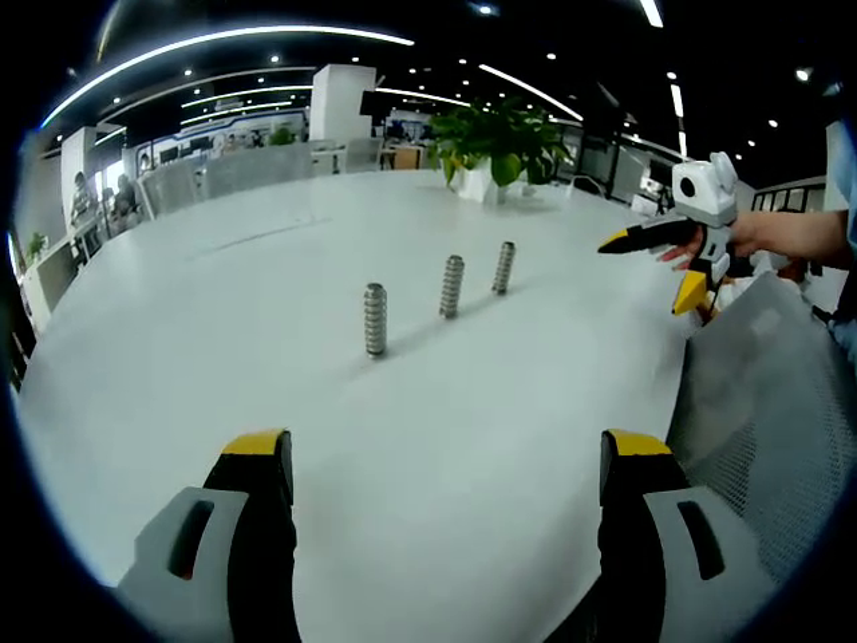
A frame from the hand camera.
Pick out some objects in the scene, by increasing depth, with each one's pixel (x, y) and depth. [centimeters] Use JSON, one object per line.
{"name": "metal spring", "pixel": [375, 296], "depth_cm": 17.9}
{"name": "metal spring", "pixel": [454, 264], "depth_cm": 23.0}
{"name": "metal spring", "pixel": [508, 249], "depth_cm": 28.0}
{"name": "green potted plant", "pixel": [481, 150], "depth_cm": 58.4}
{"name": "green potted plant", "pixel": [283, 135], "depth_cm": 236.9}

